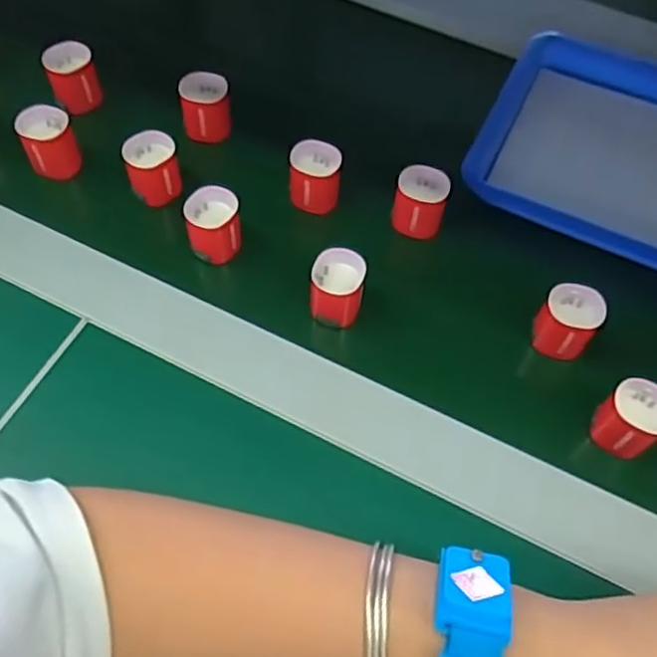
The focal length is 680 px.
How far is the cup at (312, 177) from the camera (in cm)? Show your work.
Endpoints: (316, 139), (316, 215)
Real size ~ 4.7 cm
Size in pixels = 215 - 139 = 76 px
Depth = focal length * real size / size in pixels = 680 * 4.7 / 76 = 42.1 cm
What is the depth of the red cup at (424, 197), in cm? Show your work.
Endpoints: (429, 166), (408, 237)
Real size ~ 4.6 cm
Size in pixels = sqrt((429 - 408)**2 + (237 - 166)**2) = 74 px
Depth = focal length * real size / size in pixels = 680 * 4.6 / 74 = 42.3 cm
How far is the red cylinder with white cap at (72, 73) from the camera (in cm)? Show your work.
Endpoints: (60, 41), (88, 112)
Real size ~ 5.1 cm
Size in pixels = sqrt((88 - 60)**2 + (112 - 41)**2) = 76 px
Depth = focal length * real size / size in pixels = 680 * 5.1 / 76 = 45.6 cm
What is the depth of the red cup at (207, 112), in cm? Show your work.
Endpoints: (204, 71), (204, 143)
Real size ~ 4.7 cm
Size in pixels = 143 - 71 = 72 px
Depth = focal length * real size / size in pixels = 680 * 4.7 / 72 = 44.4 cm
